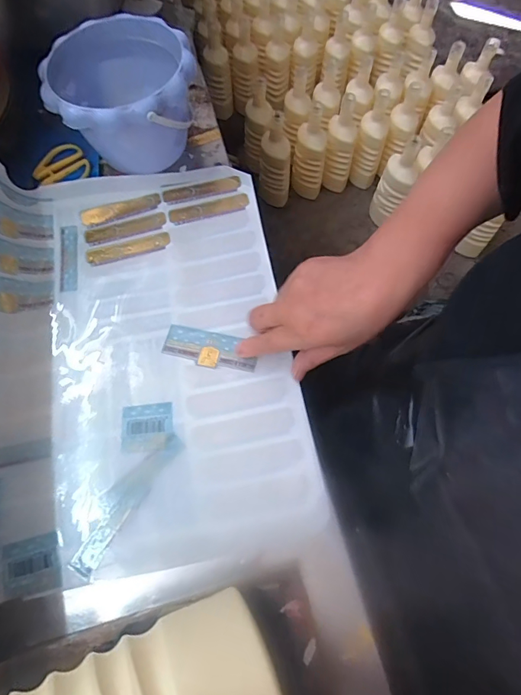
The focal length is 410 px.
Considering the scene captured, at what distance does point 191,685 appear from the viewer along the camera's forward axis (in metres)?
0.232

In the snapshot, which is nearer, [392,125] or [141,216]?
[141,216]

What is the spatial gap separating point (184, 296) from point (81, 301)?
111mm

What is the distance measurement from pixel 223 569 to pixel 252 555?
27 millimetres

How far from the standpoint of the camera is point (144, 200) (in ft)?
1.595

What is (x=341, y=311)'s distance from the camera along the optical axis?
1.104ft

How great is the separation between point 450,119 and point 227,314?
0.955 metres

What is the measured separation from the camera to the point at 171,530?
36.5 centimetres

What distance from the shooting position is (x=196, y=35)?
47.16 inches

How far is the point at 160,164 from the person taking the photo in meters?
0.491

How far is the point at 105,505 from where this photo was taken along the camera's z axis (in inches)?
14.85

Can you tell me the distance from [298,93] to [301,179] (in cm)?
21.5

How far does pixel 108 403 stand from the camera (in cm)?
40.1

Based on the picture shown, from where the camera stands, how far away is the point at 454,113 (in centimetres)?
102.0

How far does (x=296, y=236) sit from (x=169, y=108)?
73.0 cm

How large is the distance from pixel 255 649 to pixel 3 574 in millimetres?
240

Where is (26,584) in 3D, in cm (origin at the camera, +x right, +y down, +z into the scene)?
(-19.5, 19.5, 36.0)

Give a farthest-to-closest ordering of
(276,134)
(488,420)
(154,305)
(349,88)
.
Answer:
(349,88)
(276,134)
(154,305)
(488,420)

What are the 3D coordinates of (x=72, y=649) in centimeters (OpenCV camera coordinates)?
(-14.2, 22.7, 33.0)

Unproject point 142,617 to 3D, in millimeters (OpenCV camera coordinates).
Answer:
(-91, 206, 334)

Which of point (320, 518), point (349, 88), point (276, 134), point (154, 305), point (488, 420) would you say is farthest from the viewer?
point (349, 88)

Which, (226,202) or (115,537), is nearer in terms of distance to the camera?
(115,537)

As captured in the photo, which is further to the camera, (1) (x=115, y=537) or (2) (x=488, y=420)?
(1) (x=115, y=537)
